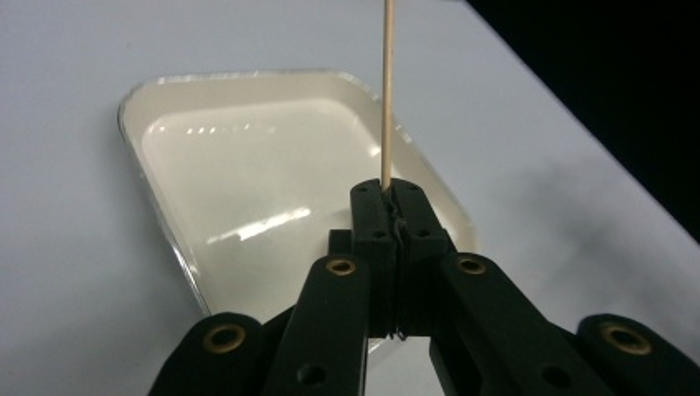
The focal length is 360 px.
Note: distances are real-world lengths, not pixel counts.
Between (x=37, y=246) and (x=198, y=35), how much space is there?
153 mm

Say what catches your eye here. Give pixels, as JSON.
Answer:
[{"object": "wooden skewer", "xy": [385, 91]}]

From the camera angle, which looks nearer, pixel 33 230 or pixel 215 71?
pixel 33 230

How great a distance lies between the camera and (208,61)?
0.21 metres

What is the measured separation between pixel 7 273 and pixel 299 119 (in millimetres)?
148

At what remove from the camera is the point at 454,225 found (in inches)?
8.24

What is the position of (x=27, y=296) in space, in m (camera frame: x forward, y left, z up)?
(0.117, 0.106, -0.032)

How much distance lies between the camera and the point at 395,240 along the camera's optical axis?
0.08m

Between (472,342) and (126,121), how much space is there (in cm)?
15.6

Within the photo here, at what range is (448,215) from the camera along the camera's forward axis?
8.34 inches

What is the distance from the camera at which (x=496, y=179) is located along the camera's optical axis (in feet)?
0.92

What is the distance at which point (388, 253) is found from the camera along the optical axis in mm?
78

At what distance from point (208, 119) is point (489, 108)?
26.6 cm

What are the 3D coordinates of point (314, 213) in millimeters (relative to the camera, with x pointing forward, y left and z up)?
(184, 18, -8)

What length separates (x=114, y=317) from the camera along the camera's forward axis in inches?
4.89

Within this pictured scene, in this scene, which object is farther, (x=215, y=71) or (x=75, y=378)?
(x=215, y=71)

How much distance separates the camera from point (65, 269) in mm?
125

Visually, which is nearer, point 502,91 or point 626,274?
point 626,274
